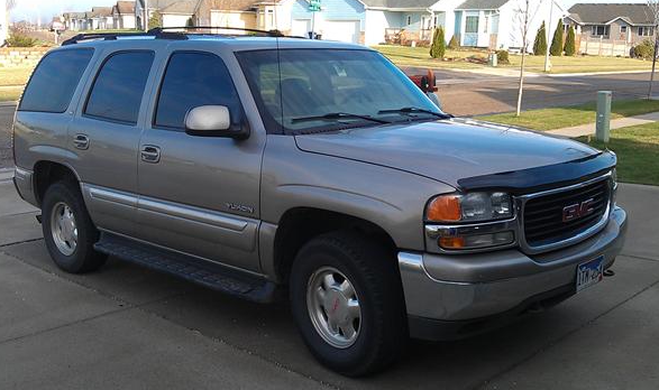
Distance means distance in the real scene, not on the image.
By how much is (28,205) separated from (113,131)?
3.82 m

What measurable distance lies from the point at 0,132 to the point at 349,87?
1243cm

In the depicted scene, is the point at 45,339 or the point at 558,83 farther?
the point at 558,83

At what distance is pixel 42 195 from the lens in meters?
6.56

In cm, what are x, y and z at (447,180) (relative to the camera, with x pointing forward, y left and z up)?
(368, -59, 7)

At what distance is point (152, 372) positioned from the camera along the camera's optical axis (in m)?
4.31

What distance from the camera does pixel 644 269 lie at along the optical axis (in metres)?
6.01

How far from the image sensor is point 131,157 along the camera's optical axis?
17.4 ft

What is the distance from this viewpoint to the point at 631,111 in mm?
18706

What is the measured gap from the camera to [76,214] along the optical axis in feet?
19.7

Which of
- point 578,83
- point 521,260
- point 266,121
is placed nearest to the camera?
point 521,260

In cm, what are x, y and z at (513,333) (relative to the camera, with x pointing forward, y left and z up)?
(477, -119, -89)

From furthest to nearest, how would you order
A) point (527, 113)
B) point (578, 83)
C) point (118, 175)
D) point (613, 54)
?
point (613, 54) > point (578, 83) > point (527, 113) > point (118, 175)

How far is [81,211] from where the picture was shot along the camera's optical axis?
597 cm

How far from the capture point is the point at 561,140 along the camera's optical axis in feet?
15.1

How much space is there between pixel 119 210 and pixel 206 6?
71160 mm

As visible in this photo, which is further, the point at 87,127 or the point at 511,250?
the point at 87,127

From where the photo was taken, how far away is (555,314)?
5.09 m

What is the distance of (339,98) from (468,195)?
1548mm

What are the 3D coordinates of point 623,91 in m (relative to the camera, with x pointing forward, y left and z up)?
(26.42, -10.49, 3.70)

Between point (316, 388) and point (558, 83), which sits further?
point (558, 83)

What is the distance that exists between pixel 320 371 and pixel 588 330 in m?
1.81

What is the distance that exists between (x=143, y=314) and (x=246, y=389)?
1.49 m
